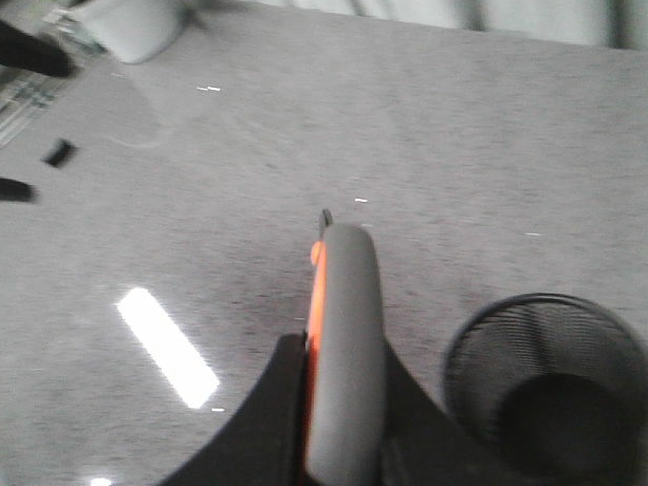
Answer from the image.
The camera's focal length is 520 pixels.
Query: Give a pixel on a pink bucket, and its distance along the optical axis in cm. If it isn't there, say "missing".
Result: missing
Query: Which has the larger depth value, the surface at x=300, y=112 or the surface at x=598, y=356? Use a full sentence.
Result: Between the surface at x=598, y=356 and the surface at x=300, y=112, the one that lies farther from the camera is the surface at x=300, y=112.
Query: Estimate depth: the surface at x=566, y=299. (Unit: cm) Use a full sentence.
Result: Along the camera's viewing axis, the surface at x=566, y=299 is 24.8 centimeters out.
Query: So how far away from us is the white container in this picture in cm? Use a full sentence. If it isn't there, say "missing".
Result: Relative to the camera, the white container sits at a depth of 87.9 centimeters.
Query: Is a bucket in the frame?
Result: Yes.
